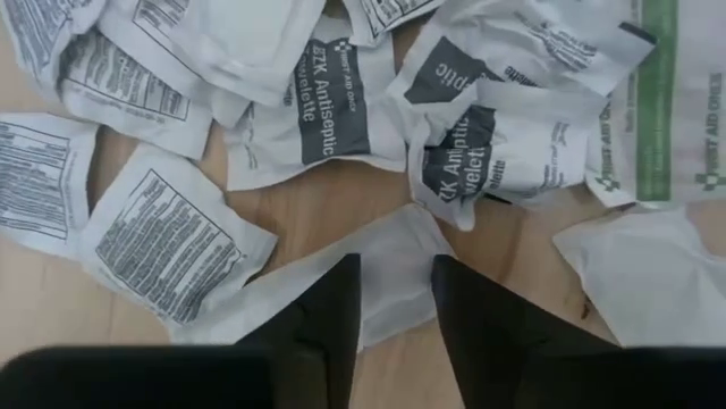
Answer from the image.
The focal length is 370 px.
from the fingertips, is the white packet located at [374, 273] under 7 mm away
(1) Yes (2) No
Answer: (2) No
